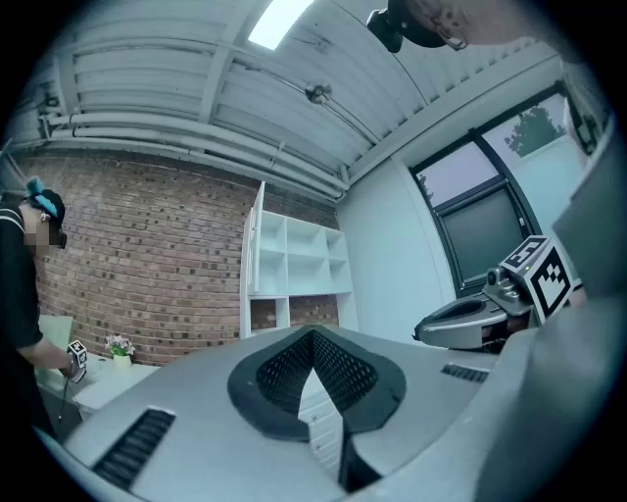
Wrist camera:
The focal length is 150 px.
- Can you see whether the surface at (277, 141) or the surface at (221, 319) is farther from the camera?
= surface at (277, 141)
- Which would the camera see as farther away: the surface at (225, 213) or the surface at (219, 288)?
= surface at (225, 213)
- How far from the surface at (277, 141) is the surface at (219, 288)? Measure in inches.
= 64.8
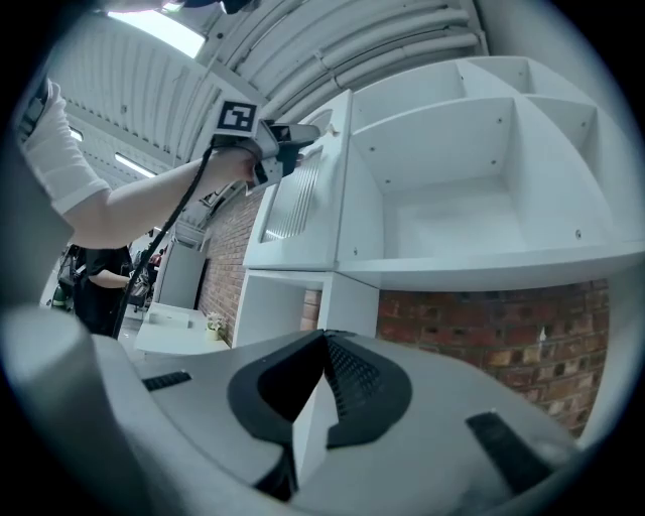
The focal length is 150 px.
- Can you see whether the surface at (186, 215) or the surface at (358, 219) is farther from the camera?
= surface at (186, 215)
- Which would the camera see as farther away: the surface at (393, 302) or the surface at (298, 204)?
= surface at (393, 302)
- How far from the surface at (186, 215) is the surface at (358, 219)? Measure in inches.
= 188.0
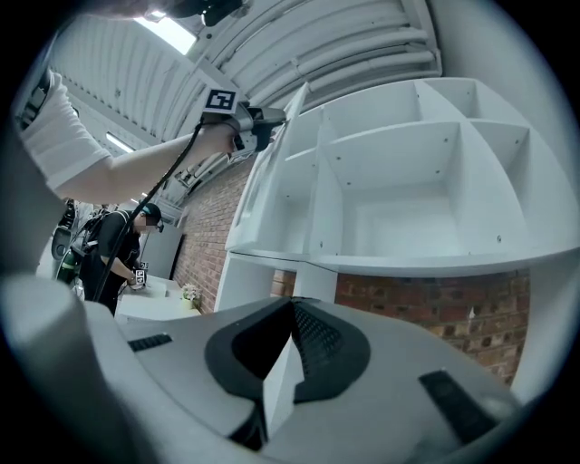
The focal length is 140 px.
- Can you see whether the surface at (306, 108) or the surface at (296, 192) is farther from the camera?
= surface at (306, 108)
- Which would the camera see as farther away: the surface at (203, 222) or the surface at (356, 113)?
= surface at (203, 222)
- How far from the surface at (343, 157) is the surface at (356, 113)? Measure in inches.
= 12.6
